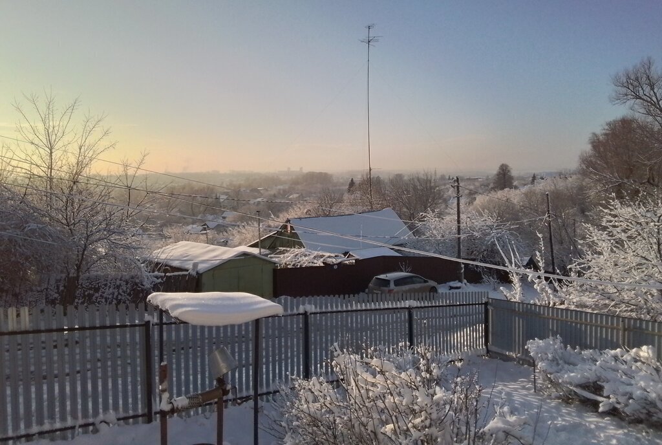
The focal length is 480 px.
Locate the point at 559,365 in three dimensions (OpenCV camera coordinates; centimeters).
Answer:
(322, 202, 680)

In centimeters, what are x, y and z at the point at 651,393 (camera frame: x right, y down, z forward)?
(360, 192, 541)

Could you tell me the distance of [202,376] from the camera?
596cm

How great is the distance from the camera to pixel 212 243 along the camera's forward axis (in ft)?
157

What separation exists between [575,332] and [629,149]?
2602cm

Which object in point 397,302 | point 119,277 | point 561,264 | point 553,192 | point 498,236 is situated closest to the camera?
point 397,302

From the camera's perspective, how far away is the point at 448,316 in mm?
8953

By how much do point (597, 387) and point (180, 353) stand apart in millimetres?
5388

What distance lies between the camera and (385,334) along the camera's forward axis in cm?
802

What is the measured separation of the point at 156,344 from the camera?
570 centimetres

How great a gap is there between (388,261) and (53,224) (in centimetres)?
1306

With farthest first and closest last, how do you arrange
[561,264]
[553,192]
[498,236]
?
[553,192] > [561,264] > [498,236]

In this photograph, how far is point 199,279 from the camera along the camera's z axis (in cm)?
1475

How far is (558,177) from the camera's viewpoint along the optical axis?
6931cm

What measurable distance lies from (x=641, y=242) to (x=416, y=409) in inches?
349

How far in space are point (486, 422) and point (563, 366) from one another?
7.78 feet

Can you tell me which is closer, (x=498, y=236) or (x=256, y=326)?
(x=256, y=326)

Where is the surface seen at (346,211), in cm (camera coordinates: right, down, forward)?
(172, -123, 5244)

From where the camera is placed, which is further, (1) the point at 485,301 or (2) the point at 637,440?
(1) the point at 485,301

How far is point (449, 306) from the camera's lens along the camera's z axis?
8.95m

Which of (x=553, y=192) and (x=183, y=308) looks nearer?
(x=183, y=308)

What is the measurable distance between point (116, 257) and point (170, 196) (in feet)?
11.4

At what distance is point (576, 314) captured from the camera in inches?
309
